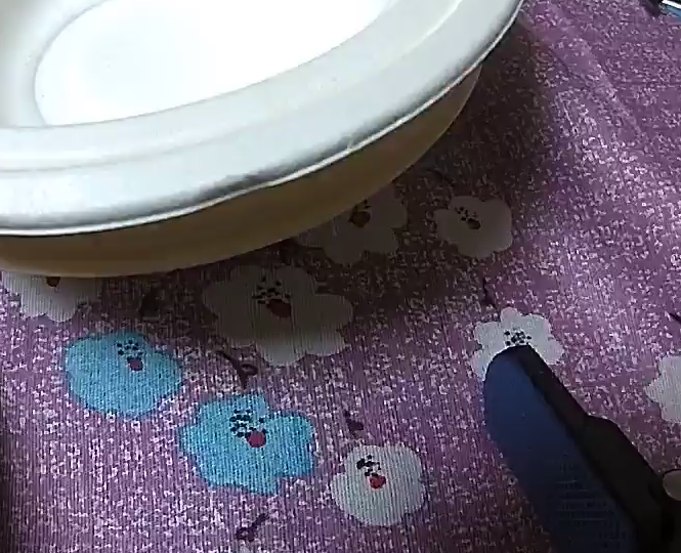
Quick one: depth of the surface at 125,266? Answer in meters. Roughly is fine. 0.08 m
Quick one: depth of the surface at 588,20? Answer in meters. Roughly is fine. 0.18 m
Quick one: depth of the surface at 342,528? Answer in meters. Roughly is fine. 0.11 m
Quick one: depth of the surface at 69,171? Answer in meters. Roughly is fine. 0.06 m
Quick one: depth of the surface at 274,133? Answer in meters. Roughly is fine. 0.07 m
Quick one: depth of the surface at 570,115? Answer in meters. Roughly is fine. 0.16 m
